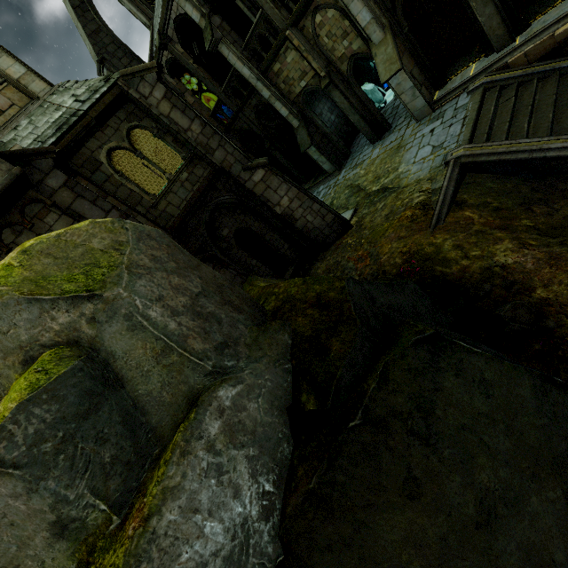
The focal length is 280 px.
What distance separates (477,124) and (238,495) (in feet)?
41.0

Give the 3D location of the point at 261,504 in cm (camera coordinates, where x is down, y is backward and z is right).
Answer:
(217, -280, -22)

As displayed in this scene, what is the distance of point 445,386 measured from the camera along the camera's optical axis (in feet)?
10.6

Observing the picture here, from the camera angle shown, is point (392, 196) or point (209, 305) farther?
point (392, 196)

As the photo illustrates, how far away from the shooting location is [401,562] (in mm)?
2660

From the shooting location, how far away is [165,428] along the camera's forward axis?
3117 mm

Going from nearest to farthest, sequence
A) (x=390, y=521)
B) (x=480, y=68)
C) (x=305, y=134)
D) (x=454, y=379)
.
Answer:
(x=390, y=521) < (x=454, y=379) < (x=480, y=68) < (x=305, y=134)

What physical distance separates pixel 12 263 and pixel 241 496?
3.50 meters

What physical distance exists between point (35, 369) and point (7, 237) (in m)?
4.60

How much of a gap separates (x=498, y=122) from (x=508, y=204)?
3435 millimetres

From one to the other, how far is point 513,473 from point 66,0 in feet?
87.8

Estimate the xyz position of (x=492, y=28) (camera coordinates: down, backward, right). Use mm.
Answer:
(-8809, -9805, 7185)

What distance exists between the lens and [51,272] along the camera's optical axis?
3.17 meters

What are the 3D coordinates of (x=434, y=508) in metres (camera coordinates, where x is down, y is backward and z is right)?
(2.23, -2.81, 1.49)

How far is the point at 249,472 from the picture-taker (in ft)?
9.52

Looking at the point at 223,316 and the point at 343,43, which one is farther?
the point at 343,43

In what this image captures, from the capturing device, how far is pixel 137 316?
314cm

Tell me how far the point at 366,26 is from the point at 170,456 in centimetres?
1497

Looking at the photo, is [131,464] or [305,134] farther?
[305,134]

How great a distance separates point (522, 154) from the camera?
26.9 ft

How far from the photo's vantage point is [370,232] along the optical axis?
1020 cm

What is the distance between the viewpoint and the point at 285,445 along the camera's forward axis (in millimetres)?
3260

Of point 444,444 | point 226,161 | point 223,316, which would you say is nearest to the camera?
point 444,444
